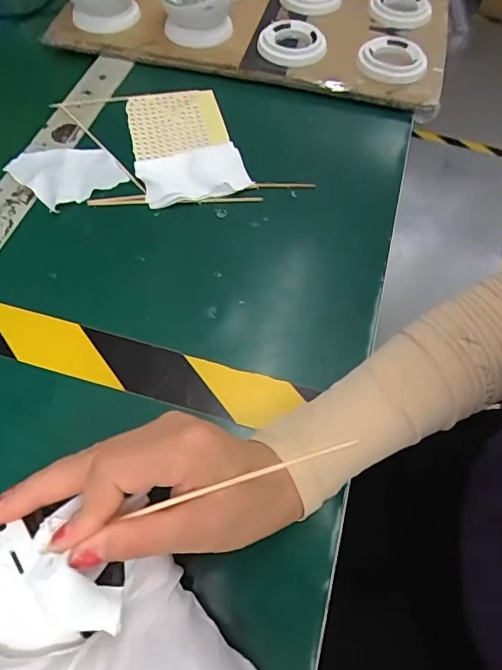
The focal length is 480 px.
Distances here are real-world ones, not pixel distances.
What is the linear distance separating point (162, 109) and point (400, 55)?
0.260 metres

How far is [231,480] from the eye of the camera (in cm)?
21.1

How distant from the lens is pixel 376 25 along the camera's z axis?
1.809 feet

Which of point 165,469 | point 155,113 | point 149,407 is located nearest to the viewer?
point 165,469

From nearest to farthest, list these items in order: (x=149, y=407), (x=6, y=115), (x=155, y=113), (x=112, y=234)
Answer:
(x=149, y=407)
(x=112, y=234)
(x=155, y=113)
(x=6, y=115)

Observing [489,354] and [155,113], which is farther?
[155,113]

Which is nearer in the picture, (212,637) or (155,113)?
(212,637)

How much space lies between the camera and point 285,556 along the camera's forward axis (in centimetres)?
27.3

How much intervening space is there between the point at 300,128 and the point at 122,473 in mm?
425

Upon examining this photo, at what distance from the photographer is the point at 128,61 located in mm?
523

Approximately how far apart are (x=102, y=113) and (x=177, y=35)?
0.140m

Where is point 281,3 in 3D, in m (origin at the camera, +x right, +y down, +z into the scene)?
(0.037, -0.410, 0.589)

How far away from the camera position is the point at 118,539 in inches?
7.74

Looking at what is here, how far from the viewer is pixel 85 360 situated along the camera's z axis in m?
0.329

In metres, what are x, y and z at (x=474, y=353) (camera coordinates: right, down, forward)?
(0.131, 0.011, 0.279)

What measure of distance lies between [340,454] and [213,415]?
0.093 m

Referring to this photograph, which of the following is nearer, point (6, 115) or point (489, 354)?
point (489, 354)

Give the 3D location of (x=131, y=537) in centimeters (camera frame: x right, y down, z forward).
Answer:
(-5.0, 8.5, 19.9)

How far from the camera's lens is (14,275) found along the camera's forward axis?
1.207 ft

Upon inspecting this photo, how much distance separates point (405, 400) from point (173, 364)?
154 millimetres

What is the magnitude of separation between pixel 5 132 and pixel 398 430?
0.739m

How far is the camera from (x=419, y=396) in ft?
0.906

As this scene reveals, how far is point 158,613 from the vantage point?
20.6cm
